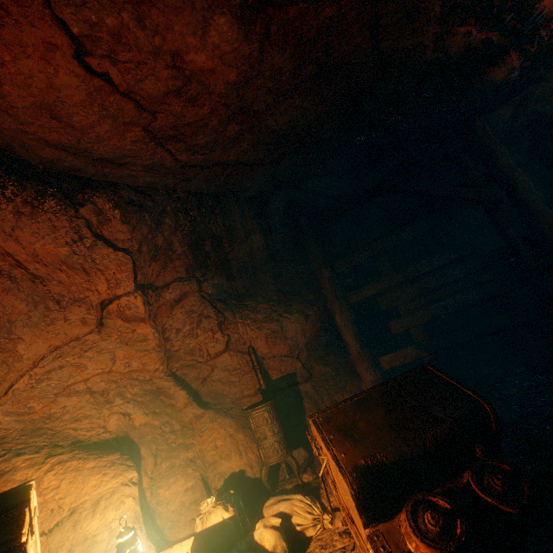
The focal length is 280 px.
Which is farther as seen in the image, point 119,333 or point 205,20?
point 119,333

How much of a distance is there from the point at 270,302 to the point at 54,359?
12.7 ft

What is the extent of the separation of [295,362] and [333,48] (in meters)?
5.27

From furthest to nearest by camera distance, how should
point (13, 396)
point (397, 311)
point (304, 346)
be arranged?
point (397, 311) > point (304, 346) > point (13, 396)

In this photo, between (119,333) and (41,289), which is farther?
(119,333)

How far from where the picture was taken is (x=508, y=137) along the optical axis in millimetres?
5602

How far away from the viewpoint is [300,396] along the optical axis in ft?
19.2

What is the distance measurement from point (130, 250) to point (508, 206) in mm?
7527

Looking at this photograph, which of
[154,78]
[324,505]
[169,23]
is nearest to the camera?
[169,23]

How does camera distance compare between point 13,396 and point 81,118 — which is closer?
point 81,118

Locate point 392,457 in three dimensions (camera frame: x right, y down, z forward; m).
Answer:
(0.94, 1.47, 2.25)

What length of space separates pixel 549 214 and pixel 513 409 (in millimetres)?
2952

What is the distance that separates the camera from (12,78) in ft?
8.30

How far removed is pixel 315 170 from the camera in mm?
5633

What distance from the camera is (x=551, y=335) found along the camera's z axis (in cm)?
481

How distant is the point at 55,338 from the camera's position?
13.7ft

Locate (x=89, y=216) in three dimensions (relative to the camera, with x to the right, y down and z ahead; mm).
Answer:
(-2688, -863, 3973)

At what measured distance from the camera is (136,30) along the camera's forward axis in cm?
248

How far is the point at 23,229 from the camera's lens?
351 centimetres

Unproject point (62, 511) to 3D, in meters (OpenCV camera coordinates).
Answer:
(-2.22, 2.44, 2.87)

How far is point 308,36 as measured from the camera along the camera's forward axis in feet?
9.68

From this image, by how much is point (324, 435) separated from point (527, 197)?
473 centimetres

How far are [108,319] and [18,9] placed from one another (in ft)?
12.3
